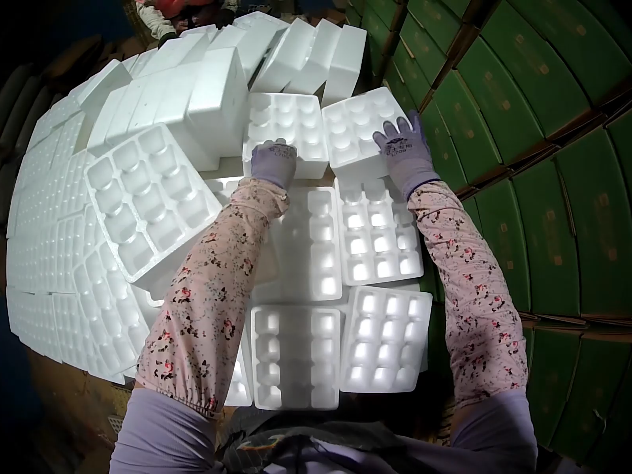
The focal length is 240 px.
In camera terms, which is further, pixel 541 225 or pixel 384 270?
pixel 384 270

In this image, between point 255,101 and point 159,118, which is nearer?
point 159,118

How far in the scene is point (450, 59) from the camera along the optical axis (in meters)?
0.28

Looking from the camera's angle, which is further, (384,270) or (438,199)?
(384,270)

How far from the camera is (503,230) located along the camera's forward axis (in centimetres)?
27.4

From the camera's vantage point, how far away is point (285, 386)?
44.3 cm

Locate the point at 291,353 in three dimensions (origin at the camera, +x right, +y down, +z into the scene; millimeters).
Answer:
(-52, 242, 461)

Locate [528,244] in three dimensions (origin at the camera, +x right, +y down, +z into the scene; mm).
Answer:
(280, 12, 229)

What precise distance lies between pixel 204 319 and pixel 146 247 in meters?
0.22

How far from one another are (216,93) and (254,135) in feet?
0.52

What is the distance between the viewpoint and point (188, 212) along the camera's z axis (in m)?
0.35

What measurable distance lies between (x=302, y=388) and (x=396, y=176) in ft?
1.49

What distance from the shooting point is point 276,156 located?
38.0cm

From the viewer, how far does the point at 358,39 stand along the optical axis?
0.48 meters

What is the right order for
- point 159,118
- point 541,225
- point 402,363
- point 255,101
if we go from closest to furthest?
1. point 541,225
2. point 159,118
3. point 402,363
4. point 255,101

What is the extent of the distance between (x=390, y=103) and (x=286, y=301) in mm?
502

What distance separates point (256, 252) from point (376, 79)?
0.62 metres

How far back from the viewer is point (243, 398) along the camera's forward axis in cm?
44.5

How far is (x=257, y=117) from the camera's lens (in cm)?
52.8

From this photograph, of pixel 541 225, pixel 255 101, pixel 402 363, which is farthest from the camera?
pixel 255 101

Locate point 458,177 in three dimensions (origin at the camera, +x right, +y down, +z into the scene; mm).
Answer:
(247, -103, 360)

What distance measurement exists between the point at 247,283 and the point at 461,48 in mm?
464

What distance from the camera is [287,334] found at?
1.533 ft
